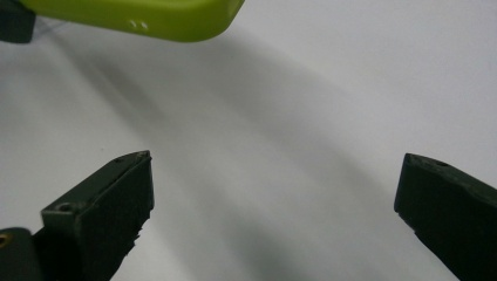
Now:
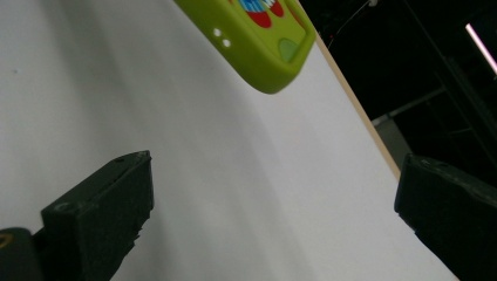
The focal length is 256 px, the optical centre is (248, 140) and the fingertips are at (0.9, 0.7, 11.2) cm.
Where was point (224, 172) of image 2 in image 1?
[282, 138]
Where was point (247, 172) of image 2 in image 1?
[308, 126]
